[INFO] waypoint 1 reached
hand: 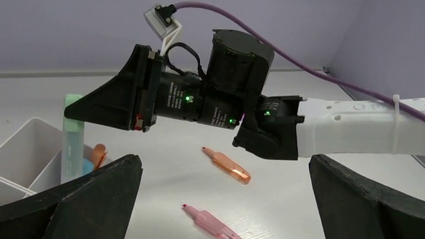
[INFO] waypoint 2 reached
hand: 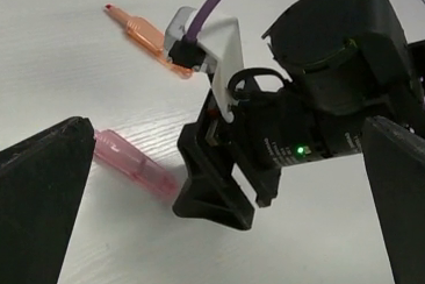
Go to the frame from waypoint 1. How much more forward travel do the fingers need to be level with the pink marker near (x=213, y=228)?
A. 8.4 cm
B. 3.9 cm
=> A
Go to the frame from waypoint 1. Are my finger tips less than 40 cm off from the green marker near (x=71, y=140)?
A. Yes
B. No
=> A
